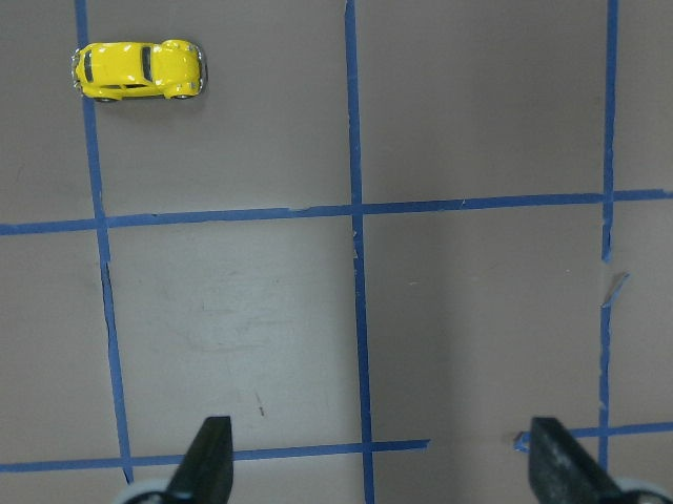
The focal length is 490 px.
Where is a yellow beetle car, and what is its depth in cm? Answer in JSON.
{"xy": [110, 70], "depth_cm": 39.8}
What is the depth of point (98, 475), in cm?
48.0
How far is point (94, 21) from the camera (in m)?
0.422
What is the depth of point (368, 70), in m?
0.432
